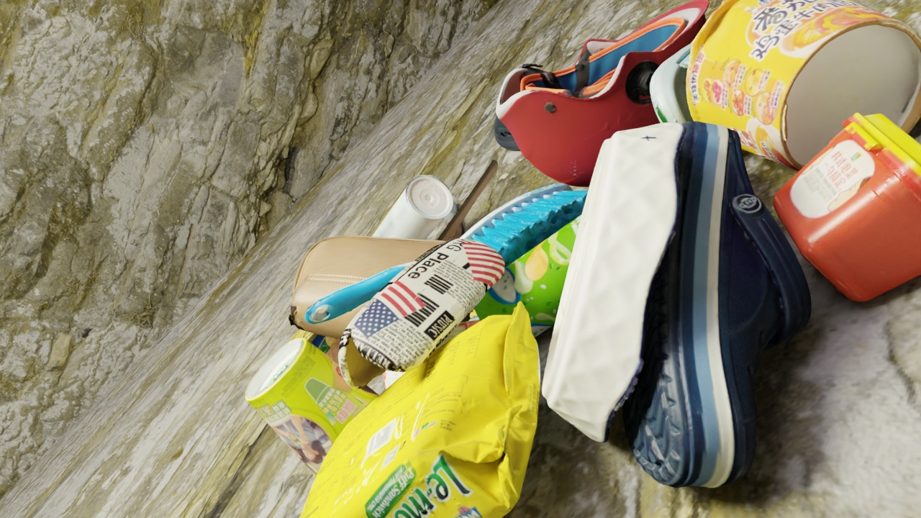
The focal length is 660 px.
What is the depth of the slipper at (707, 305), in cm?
40.8
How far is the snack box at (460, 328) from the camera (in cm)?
60.7
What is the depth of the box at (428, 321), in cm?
53.9
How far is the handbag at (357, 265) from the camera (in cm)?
76.3
